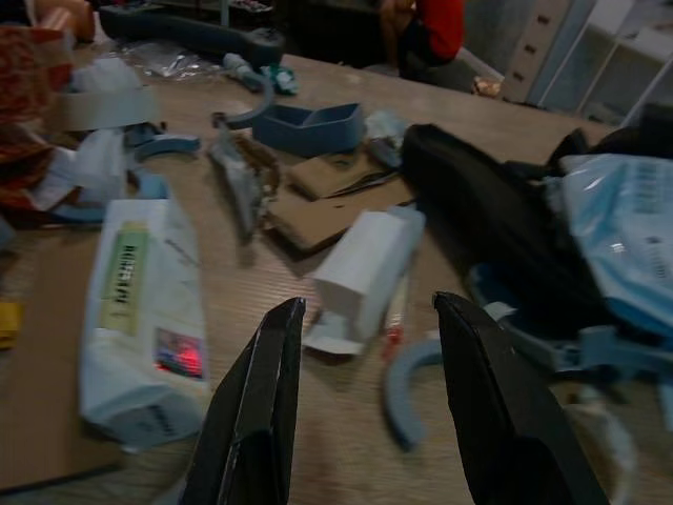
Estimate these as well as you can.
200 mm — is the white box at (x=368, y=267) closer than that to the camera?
No.

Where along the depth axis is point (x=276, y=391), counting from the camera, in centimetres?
7.6 cm.

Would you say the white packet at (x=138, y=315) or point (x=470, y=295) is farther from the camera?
Point (x=470, y=295).

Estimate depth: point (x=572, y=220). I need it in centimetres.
I'd estimate 25.8 cm.

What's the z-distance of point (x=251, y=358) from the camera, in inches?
Estimated at 3.3 in.

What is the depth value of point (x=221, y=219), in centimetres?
Looks like 28.5 cm.

